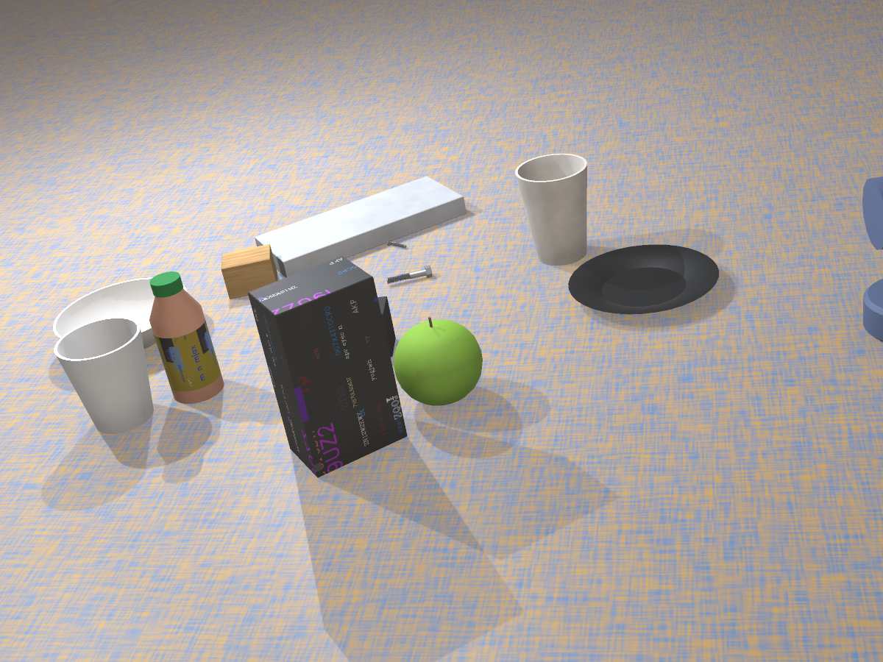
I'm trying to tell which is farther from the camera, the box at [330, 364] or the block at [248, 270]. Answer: the block
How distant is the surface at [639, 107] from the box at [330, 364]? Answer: roughly 0.90 m
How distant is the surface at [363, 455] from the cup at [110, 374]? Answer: roughly 0.26 m
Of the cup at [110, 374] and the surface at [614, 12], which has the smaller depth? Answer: the cup at [110, 374]
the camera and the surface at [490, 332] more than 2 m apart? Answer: no
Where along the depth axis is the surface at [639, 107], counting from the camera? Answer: roughly 1.77 m
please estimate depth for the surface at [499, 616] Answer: roughly 0.88 m
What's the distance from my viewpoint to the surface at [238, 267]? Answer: roughly 1.41 m
